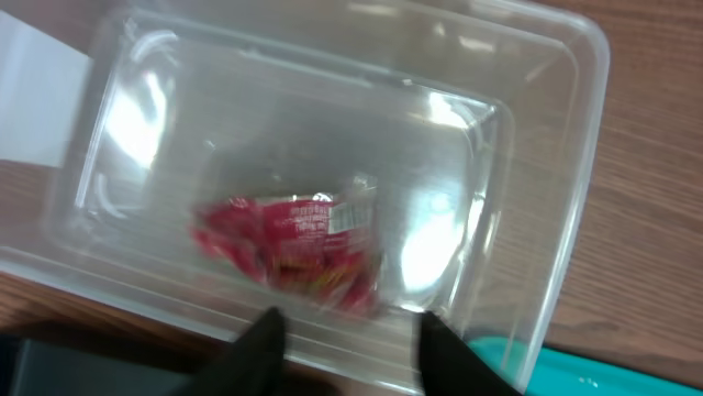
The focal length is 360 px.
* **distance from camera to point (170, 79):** 28 centimeters
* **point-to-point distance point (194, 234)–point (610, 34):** 35 centimeters
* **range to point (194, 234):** 27 centimeters
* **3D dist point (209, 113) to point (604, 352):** 34 centimeters
